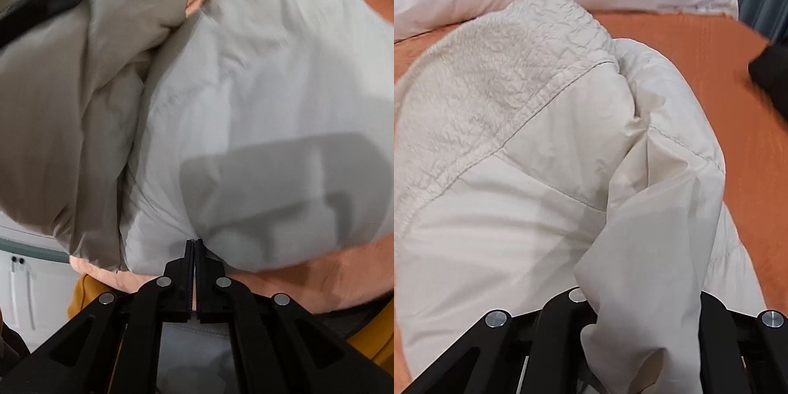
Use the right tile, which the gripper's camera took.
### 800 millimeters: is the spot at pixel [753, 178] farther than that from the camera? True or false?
False

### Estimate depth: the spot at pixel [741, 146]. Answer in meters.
0.382 meters

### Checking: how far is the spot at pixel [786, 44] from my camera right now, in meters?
0.430 meters

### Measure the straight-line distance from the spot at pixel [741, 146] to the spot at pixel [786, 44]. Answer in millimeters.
340 millimeters

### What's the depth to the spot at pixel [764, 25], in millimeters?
1095 millimeters

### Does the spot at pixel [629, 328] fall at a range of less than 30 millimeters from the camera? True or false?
False

